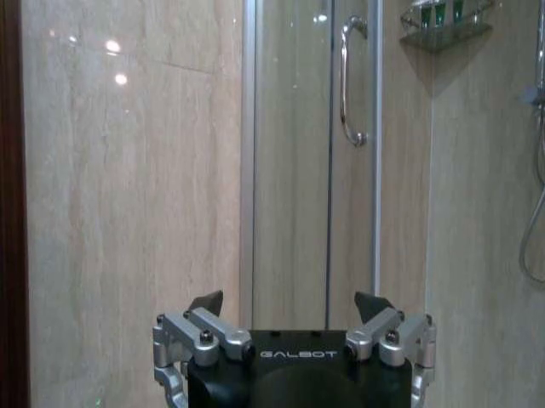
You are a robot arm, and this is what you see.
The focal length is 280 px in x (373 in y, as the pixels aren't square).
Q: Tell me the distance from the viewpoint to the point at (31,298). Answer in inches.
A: 24.7
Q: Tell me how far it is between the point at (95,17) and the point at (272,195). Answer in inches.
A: 22.1
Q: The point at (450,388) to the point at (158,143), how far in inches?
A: 50.2
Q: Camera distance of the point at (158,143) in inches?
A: 28.9
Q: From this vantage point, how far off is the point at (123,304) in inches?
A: 27.9
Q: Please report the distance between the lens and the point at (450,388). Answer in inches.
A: 43.6
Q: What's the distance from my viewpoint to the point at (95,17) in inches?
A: 26.2
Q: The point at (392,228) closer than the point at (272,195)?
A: no
